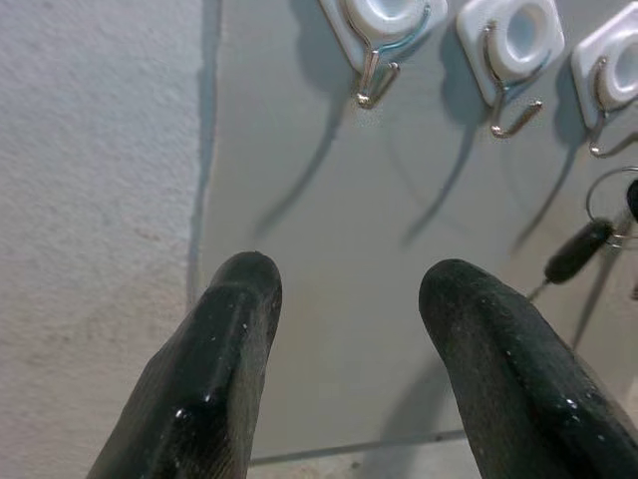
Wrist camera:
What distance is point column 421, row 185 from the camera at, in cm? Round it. 17
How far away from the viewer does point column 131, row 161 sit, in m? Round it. 0.13
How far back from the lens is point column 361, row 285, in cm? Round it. 18
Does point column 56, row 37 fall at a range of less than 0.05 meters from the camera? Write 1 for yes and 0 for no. 0
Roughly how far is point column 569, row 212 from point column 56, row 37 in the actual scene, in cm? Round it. 22
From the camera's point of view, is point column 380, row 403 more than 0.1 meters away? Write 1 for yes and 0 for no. 1
